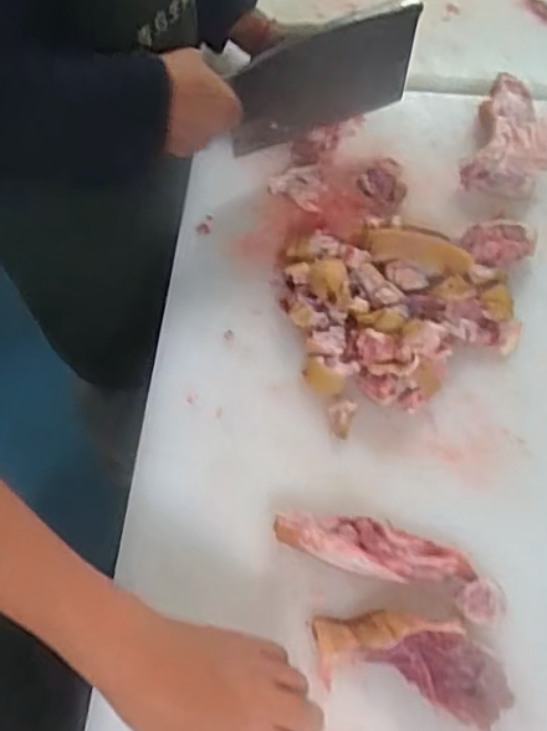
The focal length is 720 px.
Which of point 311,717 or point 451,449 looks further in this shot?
point 451,449

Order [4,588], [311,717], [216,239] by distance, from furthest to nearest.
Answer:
[216,239] → [311,717] → [4,588]

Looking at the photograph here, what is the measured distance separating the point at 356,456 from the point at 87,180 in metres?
0.352

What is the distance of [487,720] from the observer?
1.702ft

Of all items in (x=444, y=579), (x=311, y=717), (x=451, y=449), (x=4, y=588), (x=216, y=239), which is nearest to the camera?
(x=4, y=588)

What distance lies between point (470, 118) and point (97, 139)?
40.8cm

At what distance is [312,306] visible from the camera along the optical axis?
2.226 feet

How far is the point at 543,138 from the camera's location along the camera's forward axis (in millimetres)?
771

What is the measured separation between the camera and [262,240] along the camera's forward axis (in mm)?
741

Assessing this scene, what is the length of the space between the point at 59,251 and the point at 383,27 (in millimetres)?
391

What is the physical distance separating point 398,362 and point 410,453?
3.14 inches

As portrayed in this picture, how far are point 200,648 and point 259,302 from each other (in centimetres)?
33.8

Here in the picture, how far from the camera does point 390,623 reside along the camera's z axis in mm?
547

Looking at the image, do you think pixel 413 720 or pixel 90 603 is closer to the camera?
pixel 90 603

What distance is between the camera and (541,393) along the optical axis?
668 mm

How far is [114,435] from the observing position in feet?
4.225

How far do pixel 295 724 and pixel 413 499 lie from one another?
21.8 cm

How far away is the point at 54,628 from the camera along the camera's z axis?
1.452 ft

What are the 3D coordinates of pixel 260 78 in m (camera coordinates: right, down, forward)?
(-0.014, -0.281, 0.708)

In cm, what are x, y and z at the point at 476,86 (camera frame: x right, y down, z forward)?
(22.3, -30.9, 81.6)

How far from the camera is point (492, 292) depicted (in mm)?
681

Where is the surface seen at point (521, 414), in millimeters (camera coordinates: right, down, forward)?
(219, 44, 659)
